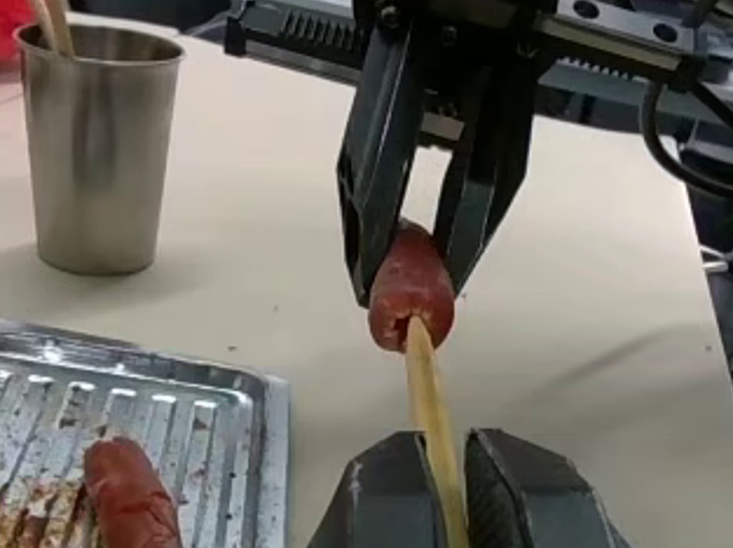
Determine whether the cup at column 101, row 148 is narrower than 11 cm.
Answer: Yes.
From the camera's point of view, which is nearer: the tray at column 244, row 455 or the cup at column 101, row 148?
Answer: The tray.
Along whichever side is longest, how long is the cup at column 101, row 148, in cm?
Answer: 10.4 cm.
What's the as-the-crow-flies distance from the cup at column 101, row 148 to the tray at column 244, row 455, in cm?
Answer: 15.6 cm.
